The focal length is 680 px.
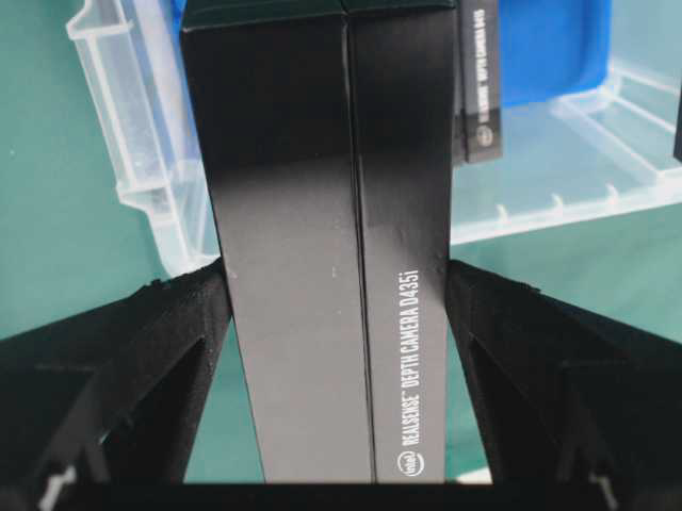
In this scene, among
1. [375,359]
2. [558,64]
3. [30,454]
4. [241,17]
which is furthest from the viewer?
[558,64]

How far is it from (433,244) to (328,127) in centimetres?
3.7

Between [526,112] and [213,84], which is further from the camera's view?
[526,112]

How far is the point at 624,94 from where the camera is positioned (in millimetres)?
464

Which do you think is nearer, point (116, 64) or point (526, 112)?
point (116, 64)

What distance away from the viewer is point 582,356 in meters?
0.097

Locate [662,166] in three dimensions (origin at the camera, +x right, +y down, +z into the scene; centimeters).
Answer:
(18.4, -4.6, 37.4)

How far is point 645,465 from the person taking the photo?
8.3cm

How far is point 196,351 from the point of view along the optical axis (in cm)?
14.2

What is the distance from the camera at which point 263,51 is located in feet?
0.399

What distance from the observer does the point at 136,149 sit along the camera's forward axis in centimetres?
30.4

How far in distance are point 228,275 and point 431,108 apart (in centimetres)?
5.8

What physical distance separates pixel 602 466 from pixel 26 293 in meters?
0.489

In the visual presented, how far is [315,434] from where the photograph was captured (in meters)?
0.176

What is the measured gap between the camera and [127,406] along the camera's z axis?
0.105m

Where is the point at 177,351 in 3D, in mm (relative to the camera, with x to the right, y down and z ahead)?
(-28, 19, 127)

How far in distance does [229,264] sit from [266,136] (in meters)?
0.031

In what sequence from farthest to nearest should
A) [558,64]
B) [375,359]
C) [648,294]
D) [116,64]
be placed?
[648,294] > [558,64] > [116,64] > [375,359]

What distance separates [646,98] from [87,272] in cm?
40.6

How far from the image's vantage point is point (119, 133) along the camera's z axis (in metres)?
0.300

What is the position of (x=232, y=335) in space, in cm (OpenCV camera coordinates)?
(-7.8, 6.9, 54.4)

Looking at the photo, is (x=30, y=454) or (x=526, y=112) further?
(x=526, y=112)

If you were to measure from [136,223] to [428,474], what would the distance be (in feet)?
1.159
